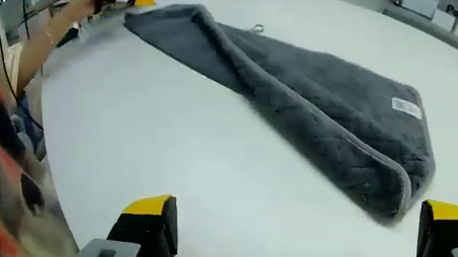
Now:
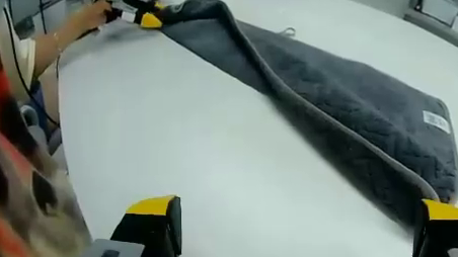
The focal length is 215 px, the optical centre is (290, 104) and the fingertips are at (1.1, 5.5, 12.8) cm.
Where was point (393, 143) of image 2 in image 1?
[355, 129]
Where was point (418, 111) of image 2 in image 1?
[387, 98]
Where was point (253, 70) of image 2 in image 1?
[227, 68]
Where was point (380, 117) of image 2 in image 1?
[341, 104]
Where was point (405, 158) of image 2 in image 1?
[372, 144]
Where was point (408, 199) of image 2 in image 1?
[383, 187]
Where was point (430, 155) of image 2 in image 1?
[394, 139]
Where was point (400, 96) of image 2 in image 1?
[367, 84]
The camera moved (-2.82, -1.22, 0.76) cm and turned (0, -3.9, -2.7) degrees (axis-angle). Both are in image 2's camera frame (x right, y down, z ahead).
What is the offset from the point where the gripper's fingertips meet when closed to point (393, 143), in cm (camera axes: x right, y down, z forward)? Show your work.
Same point in image 1: (355, 129)
Lens distortion: too large to triangulate
Depth ≈ 20.9 cm
Right of the camera ≈ 11.1 cm
Down from the camera ≈ 4.2 cm
Offset = (right, down, depth) − fingertips = (11.1, 4.2, 20.9) − (1.1, 5.5, 12.8) = (10.0, -1.3, 8.1) cm
Between the fingers? no
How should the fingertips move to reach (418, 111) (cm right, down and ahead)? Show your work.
Same point in image 1: (387, 98)
Lens distortion: too large to triangulate
Depth ≈ 28.6 cm
Right of the camera ≈ 19.6 cm
Down from the camera ≈ 1.2 cm
Offset = (right, down, depth) − fingertips = (19.6, 1.2, 28.6) − (1.1, 5.5, 12.8) = (18.5, -4.3, 15.8) cm
Between the fingers? no
